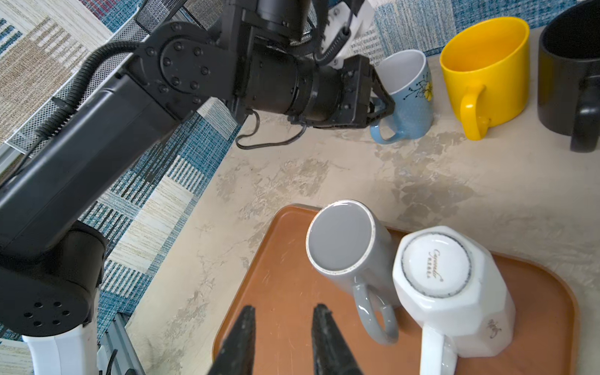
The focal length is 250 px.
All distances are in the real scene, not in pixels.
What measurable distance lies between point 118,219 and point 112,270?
13.0cm

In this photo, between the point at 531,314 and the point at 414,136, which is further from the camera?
the point at 414,136

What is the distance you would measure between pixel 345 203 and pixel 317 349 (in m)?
0.196

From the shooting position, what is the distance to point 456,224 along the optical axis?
30.9 cm

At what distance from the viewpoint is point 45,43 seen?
515 millimetres

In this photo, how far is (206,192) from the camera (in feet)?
2.370

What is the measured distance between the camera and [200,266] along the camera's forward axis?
557mm

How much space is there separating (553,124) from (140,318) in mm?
815

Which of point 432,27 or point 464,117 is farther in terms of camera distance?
point 432,27

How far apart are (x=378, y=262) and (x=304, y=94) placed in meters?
0.163

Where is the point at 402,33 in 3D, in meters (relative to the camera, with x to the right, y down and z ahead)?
(0.201, -0.285, 0.498)

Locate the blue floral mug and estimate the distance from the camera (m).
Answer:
(409, 101), 0.337 m

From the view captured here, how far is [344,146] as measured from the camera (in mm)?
488

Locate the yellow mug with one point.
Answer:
[486, 63]

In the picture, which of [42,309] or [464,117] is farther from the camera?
[464,117]

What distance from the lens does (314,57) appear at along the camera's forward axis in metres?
0.246

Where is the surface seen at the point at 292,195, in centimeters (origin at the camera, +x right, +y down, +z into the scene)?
(-1.6, 1.4, 50.0)

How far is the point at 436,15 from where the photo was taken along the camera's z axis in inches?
17.70

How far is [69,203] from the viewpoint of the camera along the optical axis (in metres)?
0.197
